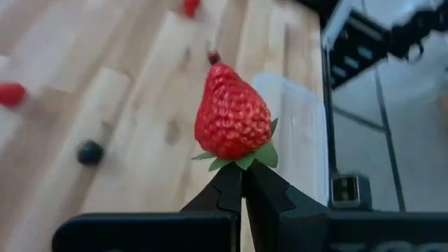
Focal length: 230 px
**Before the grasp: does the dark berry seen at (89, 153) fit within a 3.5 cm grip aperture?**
Yes.

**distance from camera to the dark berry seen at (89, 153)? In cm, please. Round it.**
23 cm.

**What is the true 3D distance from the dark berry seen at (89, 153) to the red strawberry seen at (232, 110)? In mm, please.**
202 mm.

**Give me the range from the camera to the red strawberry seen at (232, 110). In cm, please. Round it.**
9 cm.

